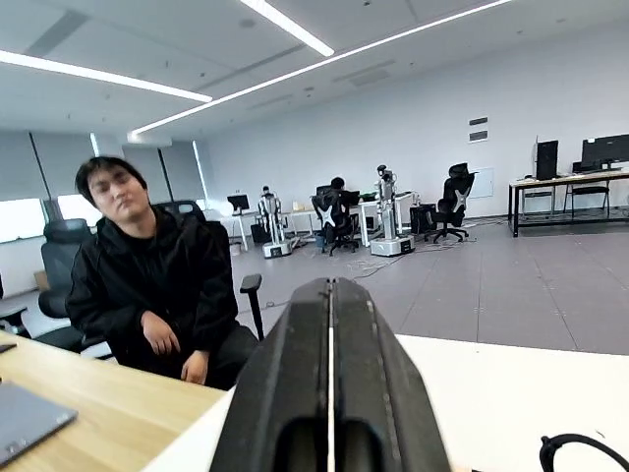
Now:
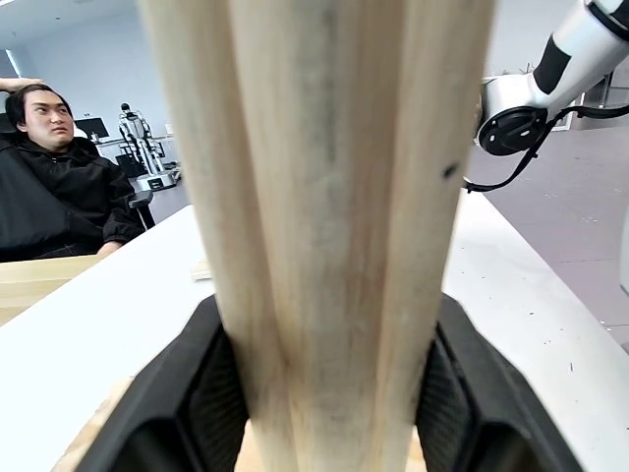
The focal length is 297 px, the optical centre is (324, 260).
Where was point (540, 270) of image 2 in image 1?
out of view
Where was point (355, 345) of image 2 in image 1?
out of view
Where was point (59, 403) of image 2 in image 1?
out of view
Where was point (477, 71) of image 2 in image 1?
moved
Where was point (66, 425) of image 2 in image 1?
out of view
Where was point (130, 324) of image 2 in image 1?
out of view
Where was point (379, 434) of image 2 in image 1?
out of view
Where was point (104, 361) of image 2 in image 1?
out of view
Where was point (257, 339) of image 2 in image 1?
out of view
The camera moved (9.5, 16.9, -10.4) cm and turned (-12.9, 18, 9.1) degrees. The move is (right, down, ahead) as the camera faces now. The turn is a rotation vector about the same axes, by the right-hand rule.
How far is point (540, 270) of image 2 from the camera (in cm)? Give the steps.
Same point in image 1: out of view, so can't triangulate
Depth by eye ≈ 34.4 cm
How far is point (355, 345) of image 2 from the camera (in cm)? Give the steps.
Same point in image 1: out of view, so can't triangulate
Depth by eye ≈ 6.1 cm
